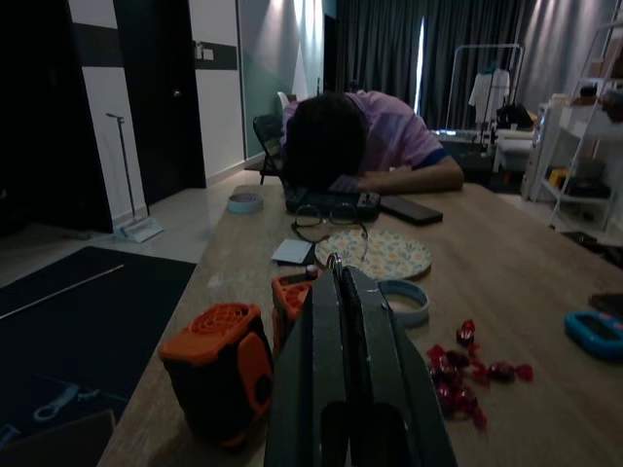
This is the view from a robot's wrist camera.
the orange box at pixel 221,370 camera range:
12.2 in.
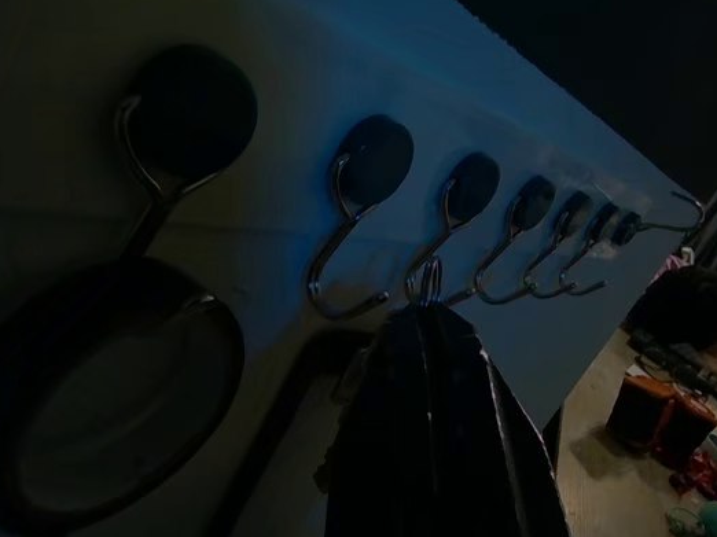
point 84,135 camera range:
2.9 in.
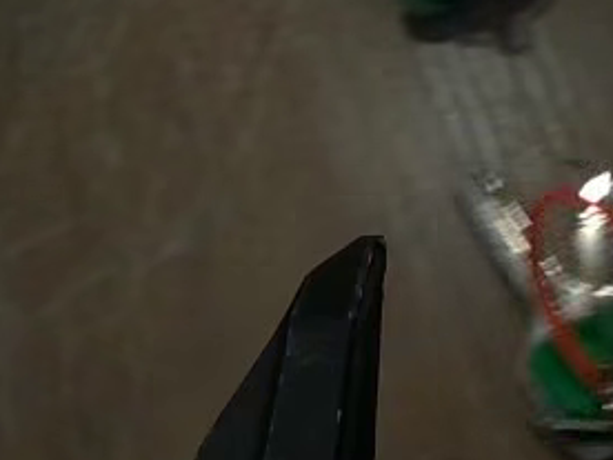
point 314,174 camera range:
7.4 in.
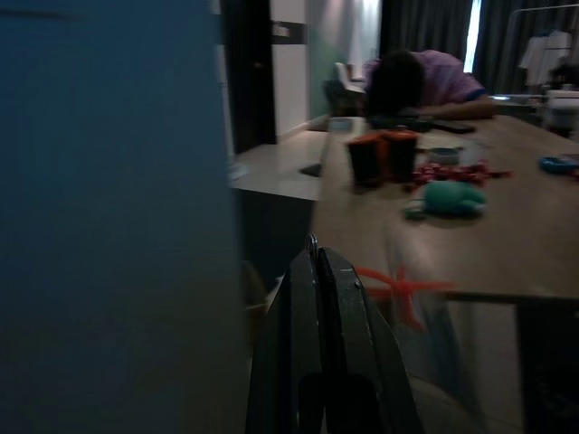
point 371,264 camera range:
18.7 in.
